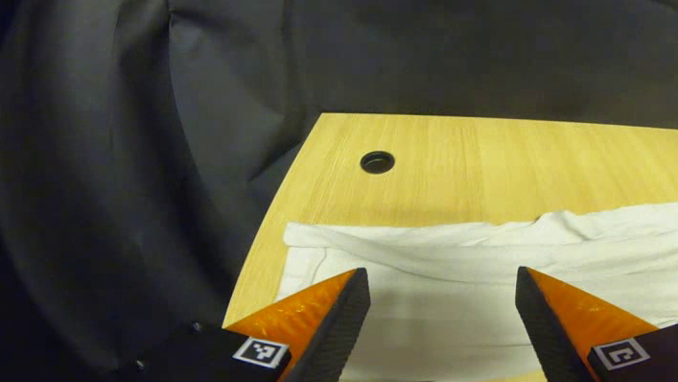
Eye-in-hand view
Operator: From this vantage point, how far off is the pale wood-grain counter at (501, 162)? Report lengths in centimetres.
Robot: 46.0 centimetres.
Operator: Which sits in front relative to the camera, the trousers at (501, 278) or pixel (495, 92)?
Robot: The trousers at (501, 278).
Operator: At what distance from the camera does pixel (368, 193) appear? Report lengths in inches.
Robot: 18.1 inches.
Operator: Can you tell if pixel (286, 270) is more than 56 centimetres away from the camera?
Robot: Nope.
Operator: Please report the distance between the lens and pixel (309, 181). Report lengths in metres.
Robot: 0.500 metres.
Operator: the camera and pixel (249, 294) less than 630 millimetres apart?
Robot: Yep.
